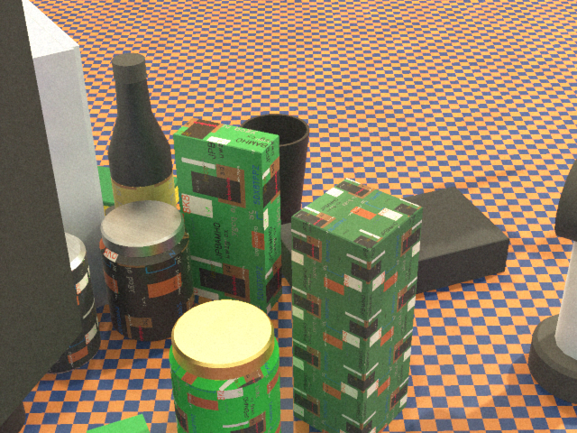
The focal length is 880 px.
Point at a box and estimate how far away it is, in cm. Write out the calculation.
Location: (353, 307)
Opposite edges: (292, 301), (413, 311)
Span in the image = √((413 − 292)² + (311 − 301)²) = 121 px
Real span ≈ 9.5 cm
Distance = focal length × real span ÷ span in the image = 880 × 9.5 ÷ 121 = 69.1 cm
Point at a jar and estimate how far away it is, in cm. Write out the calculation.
Location: (225, 370)
Opposite edges: (171, 368), (279, 365)
Span in the image = √((279 − 171)² + (368 − 365)²) = 108 px
Real span ≈ 7.7 cm
Distance = focal length × real span ÷ span in the image = 880 × 7.7 ÷ 108 = 62.7 cm
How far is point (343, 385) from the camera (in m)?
0.68
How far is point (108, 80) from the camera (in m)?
1.31
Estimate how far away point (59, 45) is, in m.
0.73
